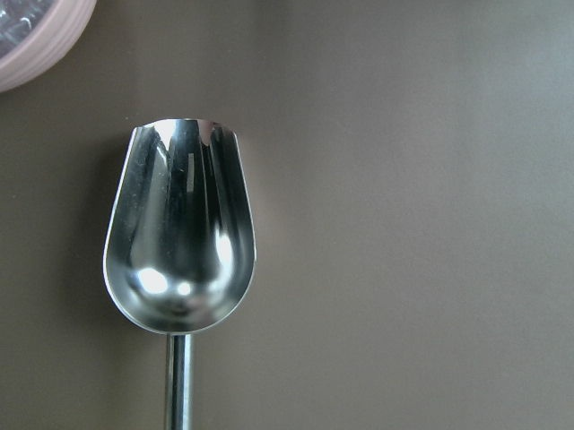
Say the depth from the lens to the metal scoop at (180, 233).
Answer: about 29.1 centimetres
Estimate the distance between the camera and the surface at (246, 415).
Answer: about 32.7 centimetres
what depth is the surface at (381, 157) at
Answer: about 32.2 centimetres
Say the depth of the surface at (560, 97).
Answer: about 32.9 centimetres
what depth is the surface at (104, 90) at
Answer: about 30.6 centimetres
